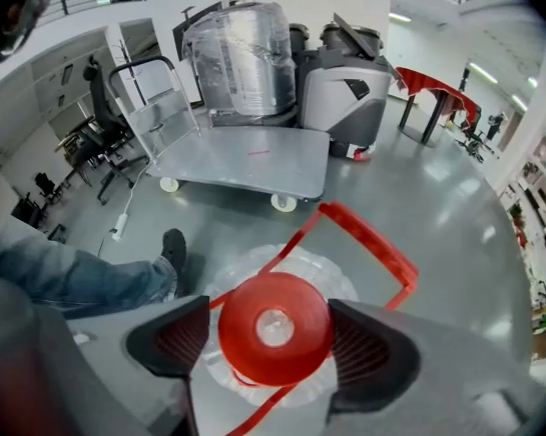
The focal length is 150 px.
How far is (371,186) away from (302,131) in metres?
0.570

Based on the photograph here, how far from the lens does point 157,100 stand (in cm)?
67.3

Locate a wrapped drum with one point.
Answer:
[240,61]

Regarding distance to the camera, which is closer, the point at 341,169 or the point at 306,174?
the point at 306,174

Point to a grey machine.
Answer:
(346,91)

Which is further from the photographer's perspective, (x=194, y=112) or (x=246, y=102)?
(x=194, y=112)

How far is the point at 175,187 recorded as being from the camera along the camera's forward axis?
0.903 metres

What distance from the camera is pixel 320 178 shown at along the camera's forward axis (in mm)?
628

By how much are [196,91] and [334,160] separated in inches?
128.71

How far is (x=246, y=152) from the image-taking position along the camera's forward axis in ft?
2.594

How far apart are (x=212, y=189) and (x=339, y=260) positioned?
0.799 meters

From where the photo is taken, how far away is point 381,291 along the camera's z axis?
0.510 metres

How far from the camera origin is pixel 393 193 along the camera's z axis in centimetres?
83.2

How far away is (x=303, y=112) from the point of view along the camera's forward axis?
2.994 ft

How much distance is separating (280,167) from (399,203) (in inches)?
29.82

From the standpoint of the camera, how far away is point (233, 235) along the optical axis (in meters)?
0.694

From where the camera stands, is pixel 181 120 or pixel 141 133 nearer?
pixel 141 133

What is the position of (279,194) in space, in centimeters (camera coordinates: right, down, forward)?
(2.4, -9.5, 60.7)

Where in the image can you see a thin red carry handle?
[375,243]

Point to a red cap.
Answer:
(276, 327)

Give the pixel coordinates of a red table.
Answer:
(435,83)

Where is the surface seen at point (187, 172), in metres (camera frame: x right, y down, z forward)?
(-0.449, -0.247, 0.726)
